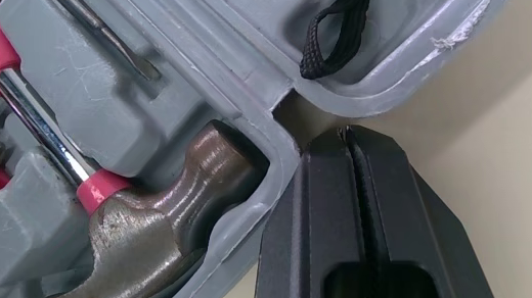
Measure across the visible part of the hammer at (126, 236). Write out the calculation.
Physical span: about 2.8 cm
Opposite edges: (96, 208), (178, 285)
Span in pixels = sqrt((178 - 96)^2 + (285 - 208)^2) = 112 px
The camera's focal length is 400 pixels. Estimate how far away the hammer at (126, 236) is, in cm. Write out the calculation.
Distance from the camera = focal length * physical span / span in pixels = 400 * 2.8 / 112 = 10.0 cm
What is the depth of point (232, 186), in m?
0.092
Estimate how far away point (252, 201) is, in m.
0.088
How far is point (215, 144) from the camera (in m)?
0.093
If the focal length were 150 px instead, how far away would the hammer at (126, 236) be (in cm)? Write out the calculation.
Distance from the camera = focal length * physical span / span in pixels = 150 * 2.8 / 112 = 3.8 cm
